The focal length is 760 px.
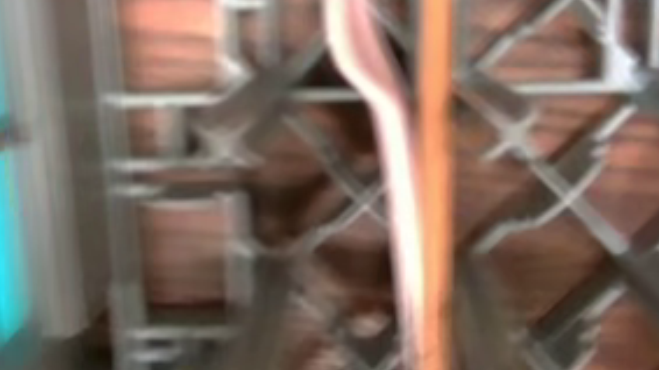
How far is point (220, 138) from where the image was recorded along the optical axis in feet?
0.440

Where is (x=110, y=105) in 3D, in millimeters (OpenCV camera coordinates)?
(-61, -22, 208)

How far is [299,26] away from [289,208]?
0.176ft

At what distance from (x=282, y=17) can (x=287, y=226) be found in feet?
0.203

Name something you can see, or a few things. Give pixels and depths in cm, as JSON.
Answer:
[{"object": "white fork", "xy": [371, 73], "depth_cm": 18.1}]

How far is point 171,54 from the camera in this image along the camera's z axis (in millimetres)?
220

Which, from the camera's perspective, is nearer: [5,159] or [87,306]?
[5,159]

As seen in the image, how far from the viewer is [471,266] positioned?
21.0cm

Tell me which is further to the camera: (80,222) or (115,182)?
(115,182)

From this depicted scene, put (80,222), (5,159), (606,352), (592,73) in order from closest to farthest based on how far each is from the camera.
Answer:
(5,159) → (80,222) → (592,73) → (606,352)

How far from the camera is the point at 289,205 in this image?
0.744 feet

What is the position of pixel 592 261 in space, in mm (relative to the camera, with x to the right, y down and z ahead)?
(77, 23, 227)

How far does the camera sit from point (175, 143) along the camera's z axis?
0.216 m

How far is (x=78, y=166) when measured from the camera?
18.8 cm

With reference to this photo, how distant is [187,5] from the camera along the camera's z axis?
21.6 cm

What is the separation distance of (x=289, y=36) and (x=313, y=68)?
0.011m

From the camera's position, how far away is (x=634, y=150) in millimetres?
220

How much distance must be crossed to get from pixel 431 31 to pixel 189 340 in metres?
0.116
